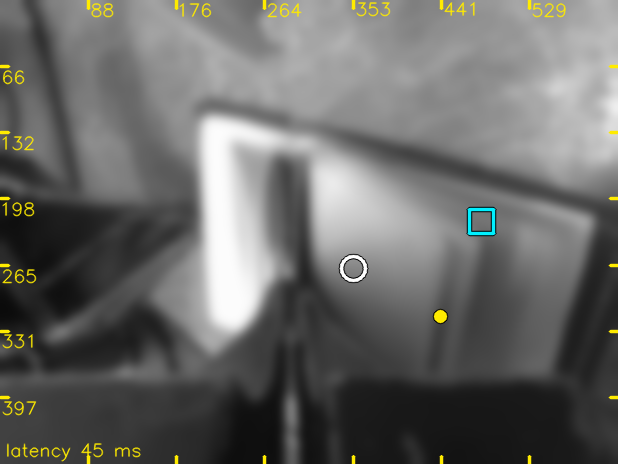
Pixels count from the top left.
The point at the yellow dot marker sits 4.2 inches from the camera.
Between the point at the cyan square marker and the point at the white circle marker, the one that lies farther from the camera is the point at the white circle marker.
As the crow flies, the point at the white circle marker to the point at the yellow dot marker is 1.1 inches.
